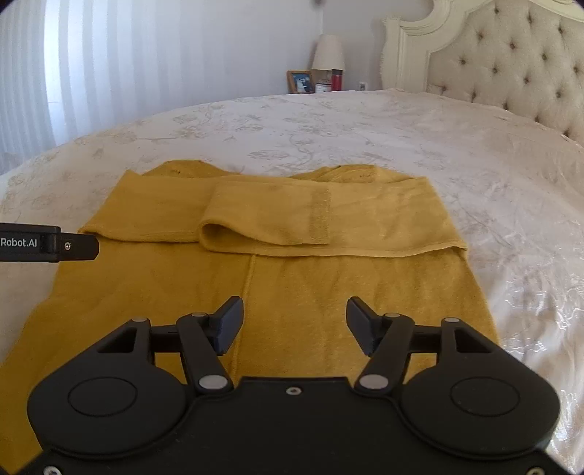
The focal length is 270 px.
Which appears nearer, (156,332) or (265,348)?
(156,332)

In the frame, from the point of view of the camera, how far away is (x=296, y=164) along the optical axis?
0.370m

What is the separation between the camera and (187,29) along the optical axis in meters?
0.952

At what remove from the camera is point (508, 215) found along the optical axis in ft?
0.983

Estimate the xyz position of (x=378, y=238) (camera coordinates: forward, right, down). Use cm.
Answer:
(24.4, 7.6, -0.1)

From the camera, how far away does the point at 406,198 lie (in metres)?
0.294

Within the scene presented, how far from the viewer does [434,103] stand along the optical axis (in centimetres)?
80.5

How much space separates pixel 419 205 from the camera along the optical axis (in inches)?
11.08

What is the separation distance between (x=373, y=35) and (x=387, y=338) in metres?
1.660

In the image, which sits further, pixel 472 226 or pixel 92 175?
pixel 92 175

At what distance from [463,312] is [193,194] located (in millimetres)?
293

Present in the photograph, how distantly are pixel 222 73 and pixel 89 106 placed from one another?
70.1 cm

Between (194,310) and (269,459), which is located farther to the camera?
(194,310)

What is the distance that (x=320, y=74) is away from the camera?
138.9 cm

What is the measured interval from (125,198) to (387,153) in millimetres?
415

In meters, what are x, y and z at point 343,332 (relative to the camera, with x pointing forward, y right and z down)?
(0.166, 0.030, 0.059)

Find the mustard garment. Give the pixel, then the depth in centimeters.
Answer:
(292, 291), 19.4 centimeters

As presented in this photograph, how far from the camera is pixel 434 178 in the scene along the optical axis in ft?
1.226
